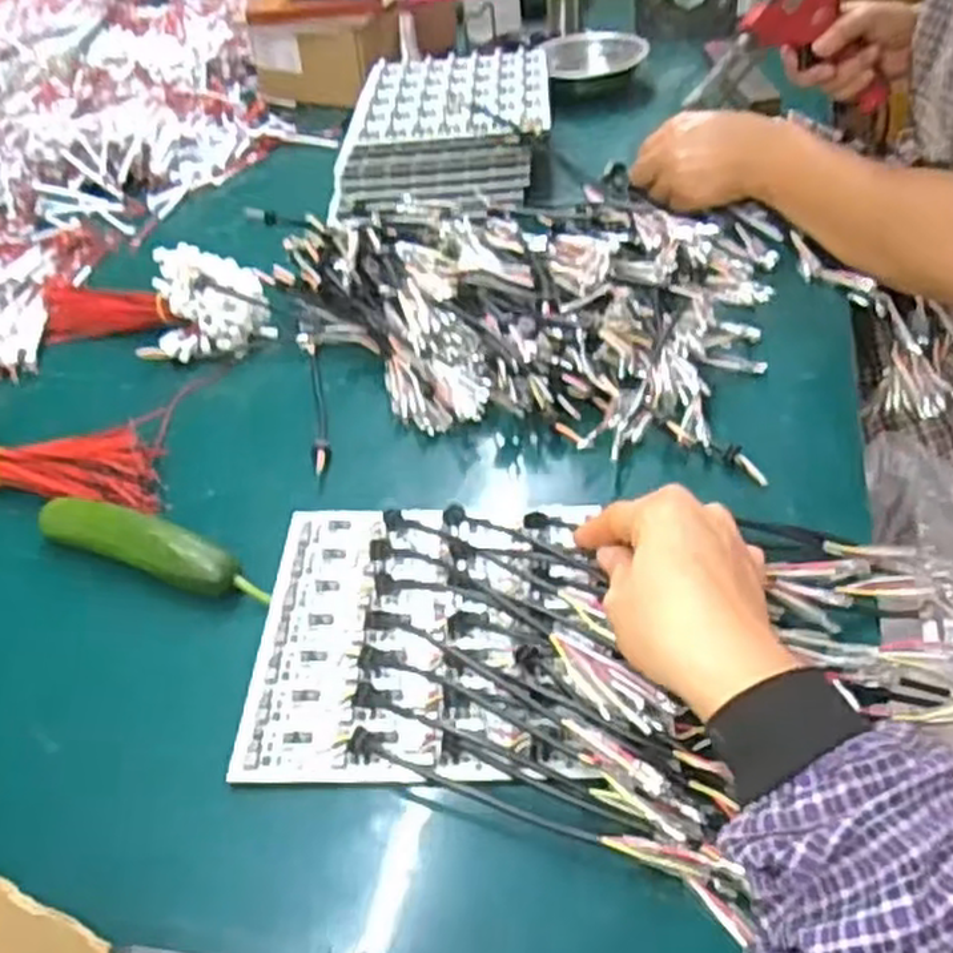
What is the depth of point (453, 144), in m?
0.86
